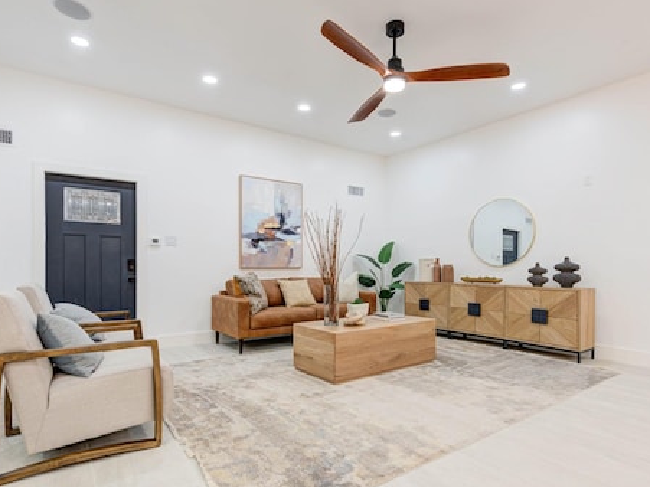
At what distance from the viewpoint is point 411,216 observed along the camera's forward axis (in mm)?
6614

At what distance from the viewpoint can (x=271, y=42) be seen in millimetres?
3545

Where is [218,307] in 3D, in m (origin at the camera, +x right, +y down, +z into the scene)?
(-1.37, 0.84, 4.76)

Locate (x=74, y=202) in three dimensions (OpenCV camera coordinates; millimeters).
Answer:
(-2854, -454, 4299)

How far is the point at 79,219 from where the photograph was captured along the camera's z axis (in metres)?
4.31

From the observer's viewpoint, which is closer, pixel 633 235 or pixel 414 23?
pixel 414 23

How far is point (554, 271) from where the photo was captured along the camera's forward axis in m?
4.70

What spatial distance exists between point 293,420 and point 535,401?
1.86 m

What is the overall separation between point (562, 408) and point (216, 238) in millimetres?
4259

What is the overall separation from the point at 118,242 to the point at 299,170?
2.80m

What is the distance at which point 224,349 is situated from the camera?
4.54 metres

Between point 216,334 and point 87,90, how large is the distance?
3.29 m

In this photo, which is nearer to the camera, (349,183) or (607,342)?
(607,342)

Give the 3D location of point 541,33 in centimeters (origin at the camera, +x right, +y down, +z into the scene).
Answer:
(189, -182, 341)

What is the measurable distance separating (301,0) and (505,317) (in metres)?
4.03

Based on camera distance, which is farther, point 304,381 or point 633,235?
point 633,235

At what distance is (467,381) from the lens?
10.7ft

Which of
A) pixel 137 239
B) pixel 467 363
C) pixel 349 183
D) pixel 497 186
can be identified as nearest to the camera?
pixel 467 363

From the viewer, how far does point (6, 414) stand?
7.06ft

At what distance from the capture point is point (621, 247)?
4169 mm

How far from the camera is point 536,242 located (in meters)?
4.89

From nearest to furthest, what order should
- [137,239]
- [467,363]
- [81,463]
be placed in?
[81,463] < [467,363] < [137,239]

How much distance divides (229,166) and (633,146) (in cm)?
483
